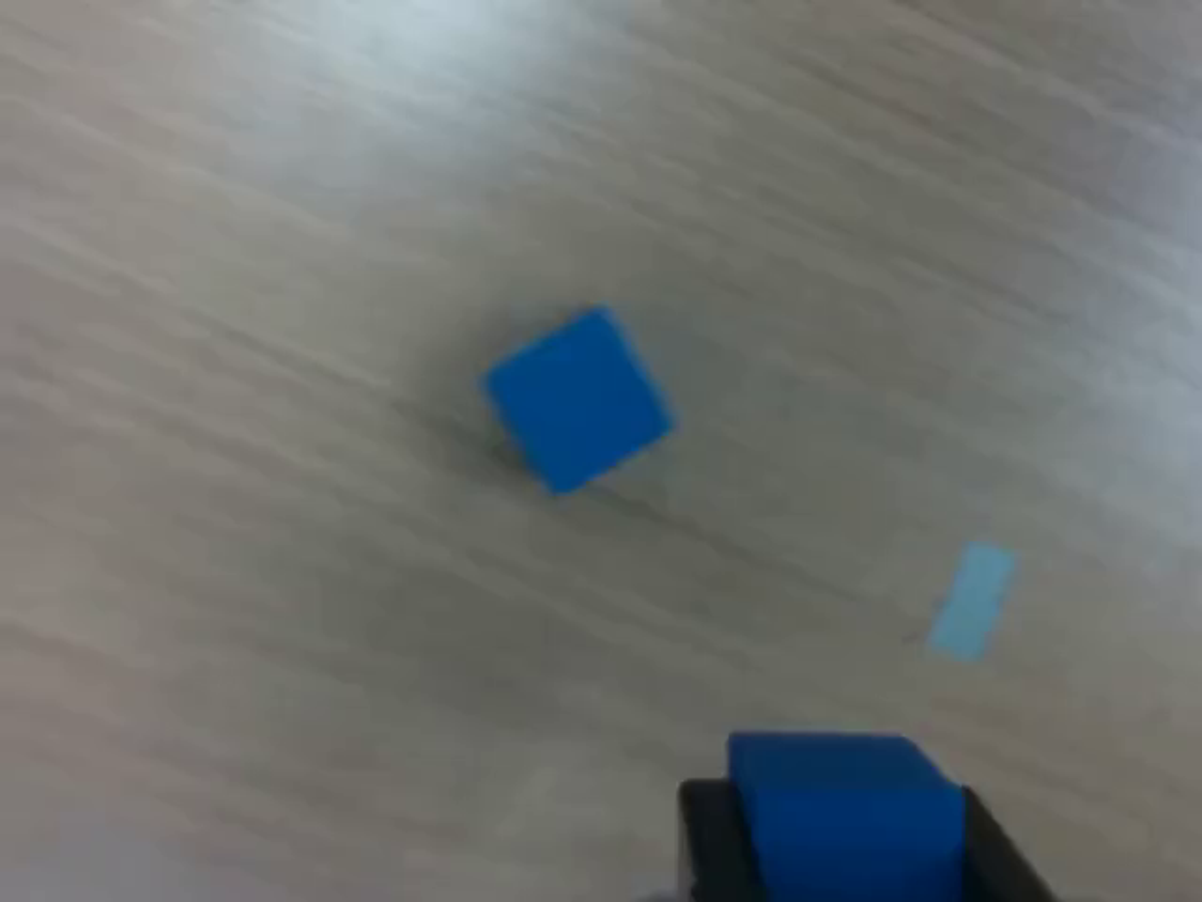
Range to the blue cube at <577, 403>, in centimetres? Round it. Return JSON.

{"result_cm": 20}

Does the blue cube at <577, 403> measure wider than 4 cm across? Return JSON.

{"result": false}

